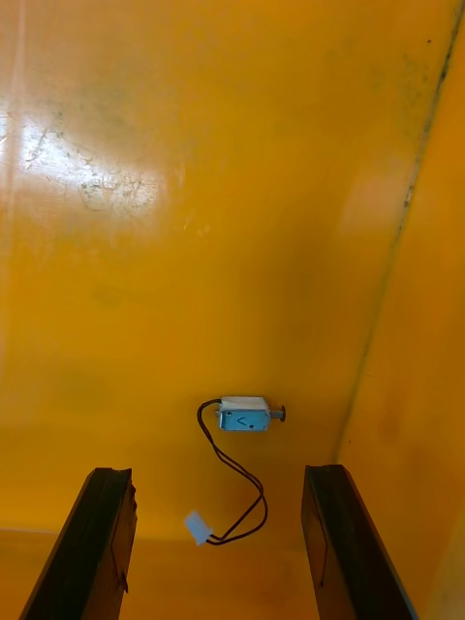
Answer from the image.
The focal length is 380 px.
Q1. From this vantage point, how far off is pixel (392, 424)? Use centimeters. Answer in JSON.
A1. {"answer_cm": 14.5}

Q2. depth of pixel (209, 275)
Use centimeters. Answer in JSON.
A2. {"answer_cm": 15.3}

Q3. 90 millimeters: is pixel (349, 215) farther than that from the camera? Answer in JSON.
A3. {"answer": true}

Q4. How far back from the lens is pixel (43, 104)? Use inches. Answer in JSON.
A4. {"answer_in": 5.2}

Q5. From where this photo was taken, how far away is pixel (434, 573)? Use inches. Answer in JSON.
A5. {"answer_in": 4.6}

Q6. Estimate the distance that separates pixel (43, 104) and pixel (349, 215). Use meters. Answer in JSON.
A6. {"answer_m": 0.121}

